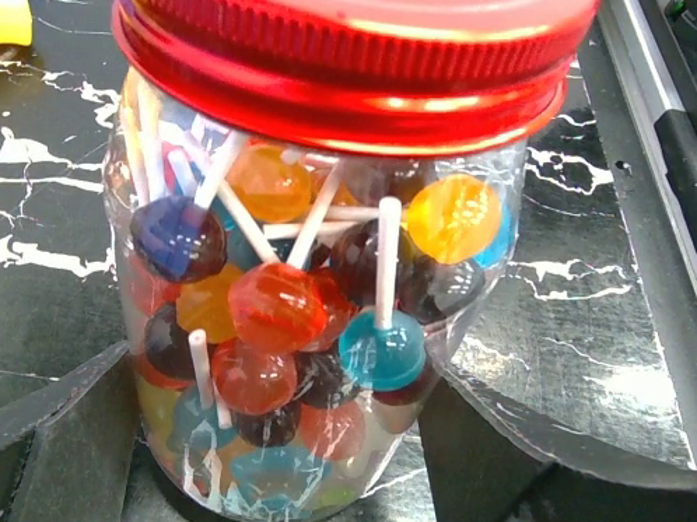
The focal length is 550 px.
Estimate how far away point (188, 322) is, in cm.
9.0
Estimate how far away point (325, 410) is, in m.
0.099
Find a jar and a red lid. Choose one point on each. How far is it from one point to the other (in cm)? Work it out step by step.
Jar: at (315, 160), depth: about 6.7 cm
Red lid: at (353, 51), depth: about 5.3 cm
Gap across the image: about 0.8 cm
Depth gap = 6.7 - 5.3 = 1.4 cm
Distance = sqrt(gap across the image^2 + depth gap^2) = sqrt(0.8^2 + 1.4^2) = 1.6 cm
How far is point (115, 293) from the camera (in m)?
0.186
